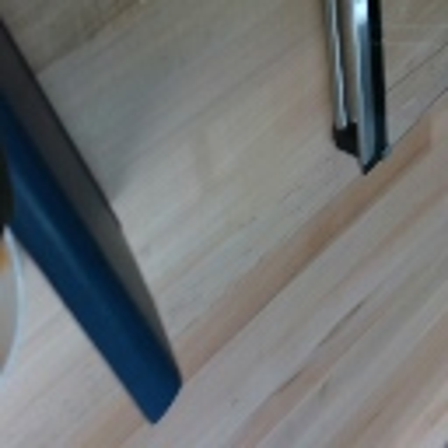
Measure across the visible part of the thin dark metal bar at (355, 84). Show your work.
Real span ≈ 3.8 cm
Endpoints: (329, 86), (381, 83)
Span in pixels = √((381 - 329)² + (86 - 83)²) = 52 px
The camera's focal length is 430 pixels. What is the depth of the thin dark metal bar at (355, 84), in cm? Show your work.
Distance from the camera = focal length · real span / span in pixels = 430 · 3.8 / 52 = 31.4 cm
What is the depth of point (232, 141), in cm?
31.4
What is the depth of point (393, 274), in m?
0.444
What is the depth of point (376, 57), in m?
0.313
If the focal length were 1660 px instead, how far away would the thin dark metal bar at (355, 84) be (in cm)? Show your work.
Distance from the camera = focal length · real span / span in pixels = 1660 · 3.8 / 52 = 121.3 cm
